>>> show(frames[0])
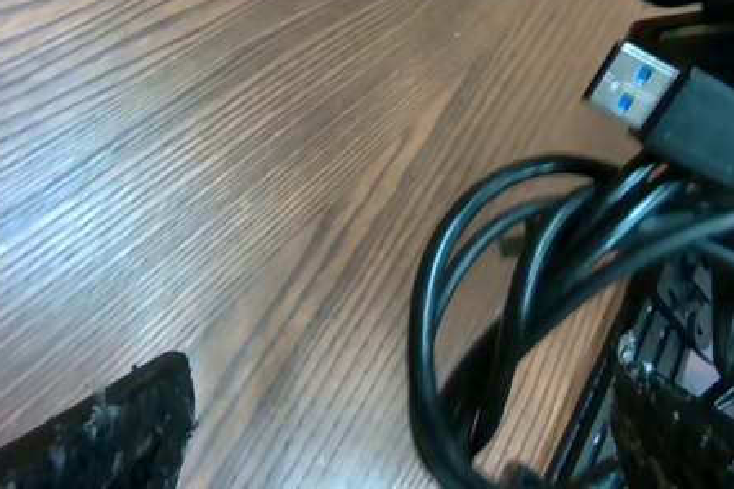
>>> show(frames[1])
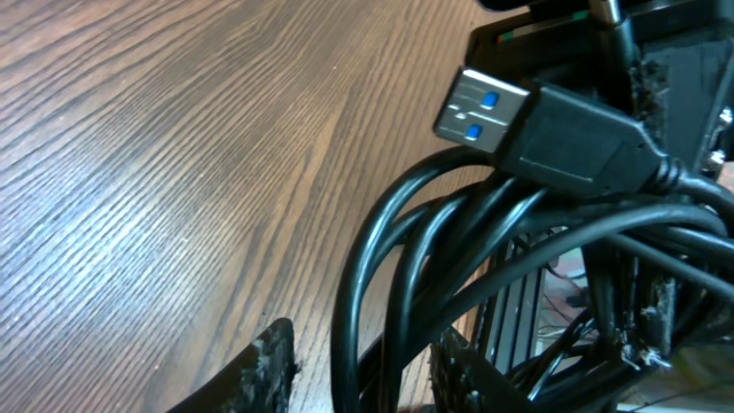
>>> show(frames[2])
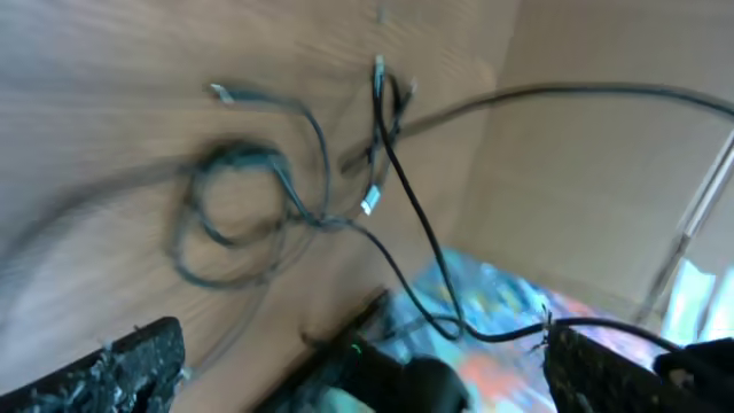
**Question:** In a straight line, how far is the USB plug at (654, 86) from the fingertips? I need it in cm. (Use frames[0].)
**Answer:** 8.5cm

